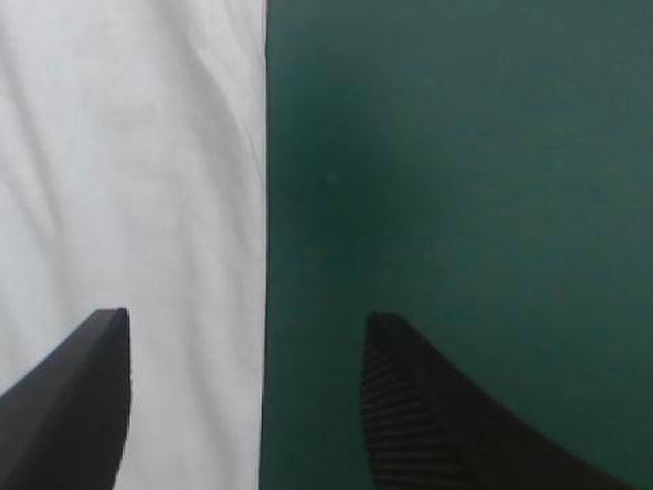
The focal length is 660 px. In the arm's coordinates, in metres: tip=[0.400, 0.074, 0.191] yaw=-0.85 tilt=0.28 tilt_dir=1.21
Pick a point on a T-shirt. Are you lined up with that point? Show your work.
T-shirt: at (12, 134)
Going straight down, the gripper lands at: (283, 242)
Error right in the picture ≈ -0.089 m
Error up in the picture ≈ 0.035 m
Picture right, in the arm's axes = (cos(yaw), sin(yaw)) = (cos(-0.85), sin(-0.85)) = (0.660, -0.751)
Picture up, in the arm's axes = (-sin(yaw), cos(yaw)) = (0.751, 0.660)
Move = error right × picture right + error up × picture up = -0.089 × (0.660, -0.751) + 0.035 × (0.751, 0.660) = (-0.032, 0.090) m
Goal = tip + move = (0.400, 0.074) + (-0.032, 0.090) = (0.368, 0.164) m
Distance to move = √((-0.032)² + 0.090²) = 0.096 m
Lined up (within 0.02 m)? 0.096 ≥ 0.02, so no
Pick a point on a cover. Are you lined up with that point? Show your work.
Cover: at (105, 161)
Going straight down, the gripper lands at: (283, 242)
Error right in the picture ≈ -0.059 m
Error up in the picture ≈ 0.027 m
Picture right, in the arm's axes = (cos(yaw), sin(yaw)) = (cos(-0.85), sin(-0.85)) = (0.660, -0.751)
Picture up, in the arm's axes = (-sin(yaw), cos(yaw)) = (0.751, 0.660)
Move = error right × picture right + error up × picture up = -0.059 × (0.660, -0.751) + 0.027 × (0.751, 0.660) = (-0.019, 0.062) m
Goal = tip + move = (0.400, 0.074) + (-0.019, 0.062) = (0.381, 0.136) m
Distance to move = √((-0.019)² + 0.062²) = 0.065 m
Lined up (within 0.02 m)? 0.065 ≥ 0.02, so no
